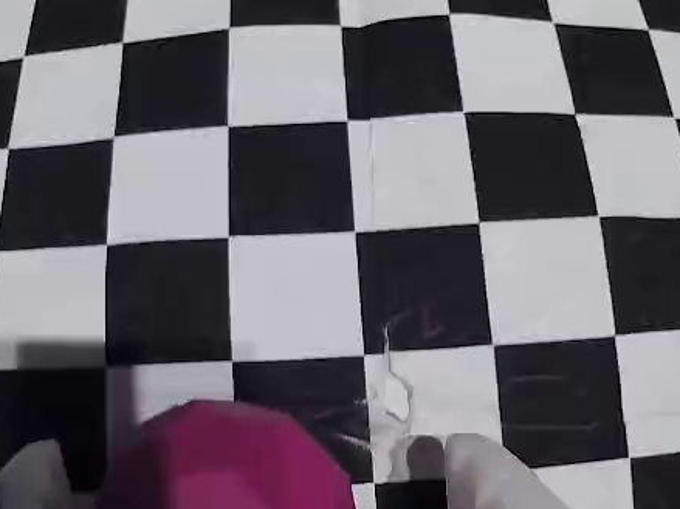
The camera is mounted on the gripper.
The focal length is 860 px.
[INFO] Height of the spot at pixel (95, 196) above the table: 0.0 centimeters.
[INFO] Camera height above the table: 12.6 centimeters.
